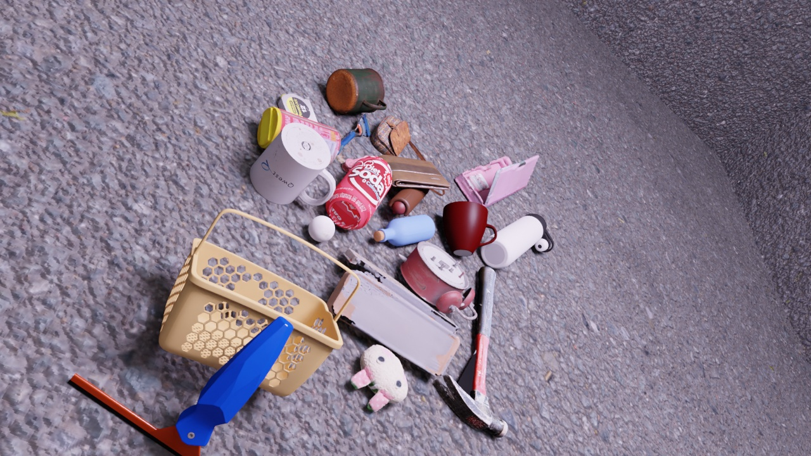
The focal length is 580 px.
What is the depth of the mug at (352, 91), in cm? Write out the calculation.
Edge pixels: (325, 91), (384, 91)
Actual size across the view: about 11.0 cm
Apparent size = 384 - 325 = 59 px
Depth = focal length * actual size / apparent size = 580 * 11.0 / 59 = 108.1 cm
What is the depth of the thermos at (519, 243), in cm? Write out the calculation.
Edge pixels: (479, 254), (547, 229)
Actual size across the view: about 15.2 cm
Apparent size = sqrt((547 - 479)^2 + (254 - 229)^2) = 72 px
Depth = focal length * actual size / apparent size = 580 * 15.2 / 72 = 122.4 cm
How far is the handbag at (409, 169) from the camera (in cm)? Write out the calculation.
Edge pixels: (387, 116), (442, 195)
Actual size across the view: about 19.3 cm
Apparent size = sqrt((442 - 387)^2 + (195 - 116)^2) = 96 px
Depth = focal length * actual size / apparent size = 580 * 19.3 / 96 = 116.6 cm
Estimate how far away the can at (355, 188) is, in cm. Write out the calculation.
Edge pixels: (379, 156), (338, 226)
Actual size across the view: about 13.5 cm
Apparent size = sqrt((379 - 338)^2 + (226 - 156)^2) = 81 px
Depth = focal length * actual size / apparent size = 580 * 13.5 / 81 = 96.7 cm
